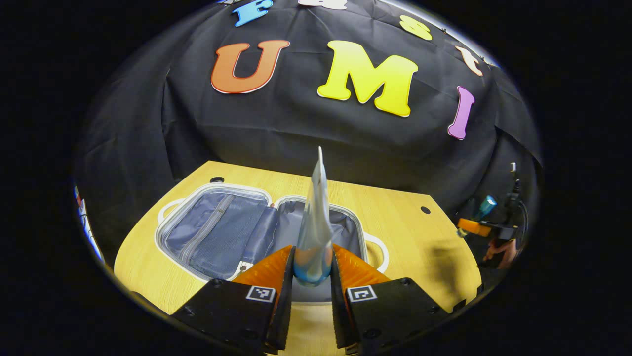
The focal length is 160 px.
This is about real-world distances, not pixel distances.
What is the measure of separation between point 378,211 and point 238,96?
0.65 meters

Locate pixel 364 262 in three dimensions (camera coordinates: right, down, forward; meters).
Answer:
(0.038, 0.073, 0.102)

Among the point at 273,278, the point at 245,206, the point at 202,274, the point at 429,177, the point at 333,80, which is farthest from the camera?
the point at 429,177

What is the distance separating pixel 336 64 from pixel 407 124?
33.8 cm

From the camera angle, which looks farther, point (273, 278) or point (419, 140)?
point (419, 140)

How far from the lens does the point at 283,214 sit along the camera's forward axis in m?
0.35

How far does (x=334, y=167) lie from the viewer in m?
0.57

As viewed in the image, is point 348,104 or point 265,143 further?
point 265,143

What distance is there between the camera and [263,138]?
0.51m

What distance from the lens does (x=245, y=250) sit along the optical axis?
0.21 m

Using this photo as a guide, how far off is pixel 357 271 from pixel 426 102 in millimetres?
631

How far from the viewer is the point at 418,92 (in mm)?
386

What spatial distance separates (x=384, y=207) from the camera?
0.49 metres

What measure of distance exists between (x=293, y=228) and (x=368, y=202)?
0.938 feet

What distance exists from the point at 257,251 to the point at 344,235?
0.682ft

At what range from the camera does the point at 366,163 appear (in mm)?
555

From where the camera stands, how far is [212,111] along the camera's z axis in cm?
43.4

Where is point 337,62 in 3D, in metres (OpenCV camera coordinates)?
(0.071, -0.422, 0.358)

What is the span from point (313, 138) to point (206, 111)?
0.43m

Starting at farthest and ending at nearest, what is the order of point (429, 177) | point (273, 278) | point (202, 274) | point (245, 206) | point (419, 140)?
point (429, 177)
point (419, 140)
point (245, 206)
point (202, 274)
point (273, 278)

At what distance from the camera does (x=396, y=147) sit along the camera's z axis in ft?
1.67

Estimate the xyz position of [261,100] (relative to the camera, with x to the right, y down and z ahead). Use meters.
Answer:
(-0.176, -0.298, 0.434)
